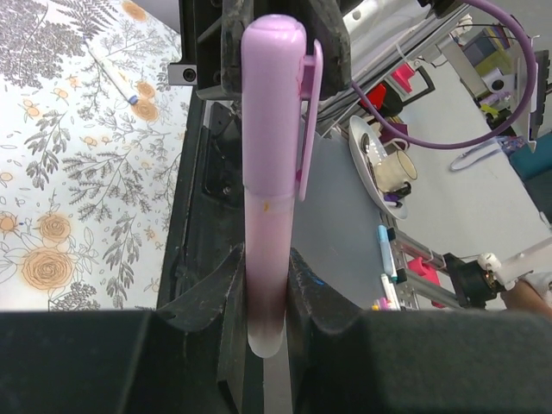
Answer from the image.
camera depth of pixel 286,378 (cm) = 43
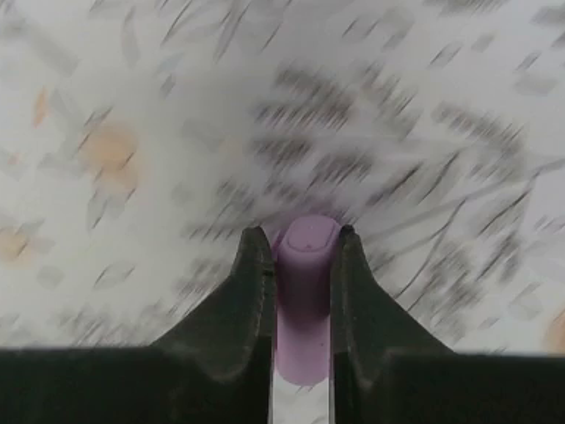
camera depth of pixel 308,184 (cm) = 15
